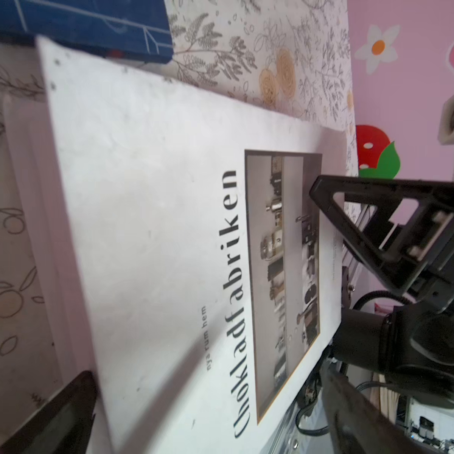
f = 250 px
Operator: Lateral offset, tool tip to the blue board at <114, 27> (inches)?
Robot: 1.4 inches left
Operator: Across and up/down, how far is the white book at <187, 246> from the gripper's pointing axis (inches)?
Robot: 0.3 inches left and 1.5 inches up
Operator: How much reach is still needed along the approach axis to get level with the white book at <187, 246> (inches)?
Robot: about 1.3 inches
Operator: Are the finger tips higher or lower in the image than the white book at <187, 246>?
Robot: lower
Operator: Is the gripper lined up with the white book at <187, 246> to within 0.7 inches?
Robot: no
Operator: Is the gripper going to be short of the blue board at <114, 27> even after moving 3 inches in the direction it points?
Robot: no
